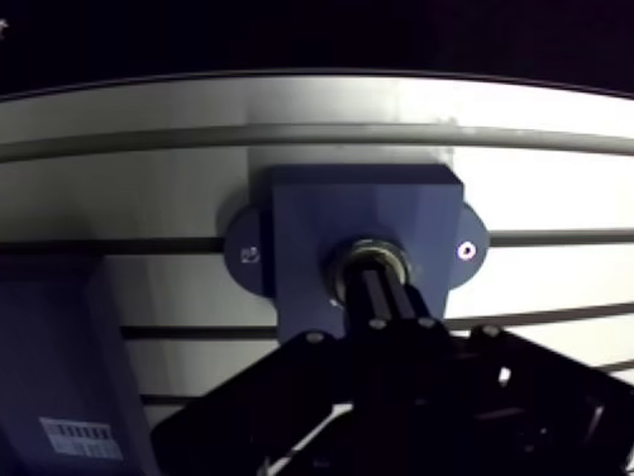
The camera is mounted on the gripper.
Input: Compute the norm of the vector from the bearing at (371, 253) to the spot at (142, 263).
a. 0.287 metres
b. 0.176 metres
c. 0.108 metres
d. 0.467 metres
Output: c
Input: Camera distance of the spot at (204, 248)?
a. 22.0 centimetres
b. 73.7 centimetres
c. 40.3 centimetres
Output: a
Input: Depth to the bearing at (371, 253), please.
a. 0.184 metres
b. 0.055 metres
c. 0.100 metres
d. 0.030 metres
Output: a
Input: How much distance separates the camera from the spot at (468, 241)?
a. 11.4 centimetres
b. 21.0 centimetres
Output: b
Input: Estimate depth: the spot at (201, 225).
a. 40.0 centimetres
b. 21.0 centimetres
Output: b
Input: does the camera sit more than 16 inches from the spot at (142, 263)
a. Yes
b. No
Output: b
